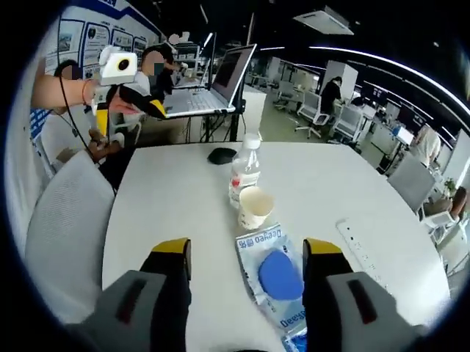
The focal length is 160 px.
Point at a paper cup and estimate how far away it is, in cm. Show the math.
Pixel: (257, 204)
Endpoints: (240, 207), (273, 208)
Span in pixels = √((273 − 240)² + (208 − 207)²) = 33 px
Physical span ≈ 6.0 cm
Depth = focal length × physical span / span in pixels = 160 × 6.0 / 33 = 29.1 cm
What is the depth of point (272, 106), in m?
4.130
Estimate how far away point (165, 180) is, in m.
0.396
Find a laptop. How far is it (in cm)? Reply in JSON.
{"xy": [183, 103], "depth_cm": 52.5}
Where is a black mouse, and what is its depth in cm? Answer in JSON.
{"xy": [221, 155], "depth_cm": 48.4}
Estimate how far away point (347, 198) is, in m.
0.446
